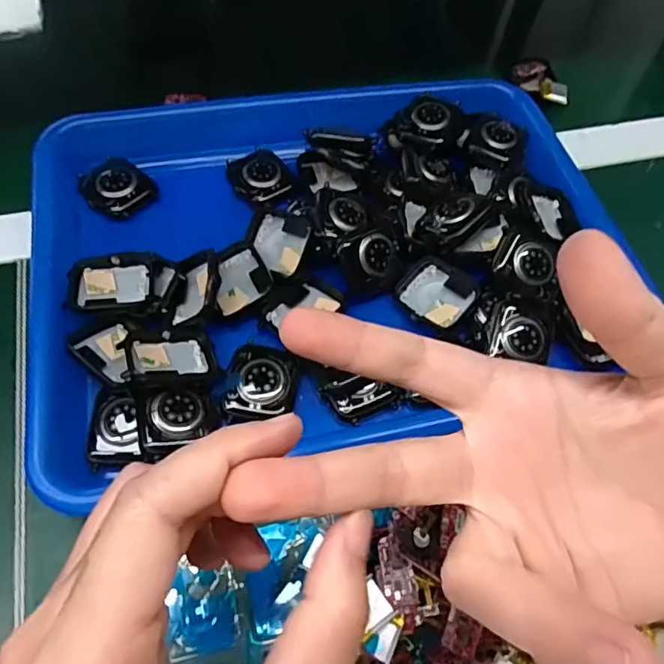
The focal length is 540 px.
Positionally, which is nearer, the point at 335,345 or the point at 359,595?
the point at 359,595

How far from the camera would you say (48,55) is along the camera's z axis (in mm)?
2007

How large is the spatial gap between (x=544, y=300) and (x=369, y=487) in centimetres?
20.3

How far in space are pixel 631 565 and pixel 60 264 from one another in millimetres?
291

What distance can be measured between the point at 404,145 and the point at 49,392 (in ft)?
0.847

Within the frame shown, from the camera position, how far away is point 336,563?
13.4 centimetres

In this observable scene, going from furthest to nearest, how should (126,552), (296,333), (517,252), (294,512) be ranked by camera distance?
1. (517,252)
2. (296,333)
3. (294,512)
4. (126,552)

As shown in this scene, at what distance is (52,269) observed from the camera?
287 mm

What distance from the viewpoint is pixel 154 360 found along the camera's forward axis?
271 millimetres

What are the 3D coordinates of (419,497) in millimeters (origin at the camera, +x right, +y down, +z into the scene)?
(24, 45, 149)

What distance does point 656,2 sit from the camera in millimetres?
1168

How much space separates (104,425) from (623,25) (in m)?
1.521

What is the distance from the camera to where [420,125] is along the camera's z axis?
0.356m

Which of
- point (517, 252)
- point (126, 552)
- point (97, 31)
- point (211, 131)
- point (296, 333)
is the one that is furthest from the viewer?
point (97, 31)

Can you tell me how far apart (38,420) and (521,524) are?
207 mm

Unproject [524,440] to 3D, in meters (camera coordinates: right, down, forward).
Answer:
(0.058, 0.032, 0.163)

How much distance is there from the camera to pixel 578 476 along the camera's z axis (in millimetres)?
167

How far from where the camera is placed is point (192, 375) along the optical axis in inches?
10.60

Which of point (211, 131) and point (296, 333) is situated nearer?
point (296, 333)

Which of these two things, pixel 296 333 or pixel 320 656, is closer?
pixel 320 656

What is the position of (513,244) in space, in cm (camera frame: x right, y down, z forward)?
(10.1, -4.8, 30.2)

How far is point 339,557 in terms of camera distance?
5.32 inches

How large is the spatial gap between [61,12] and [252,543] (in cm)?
248.0
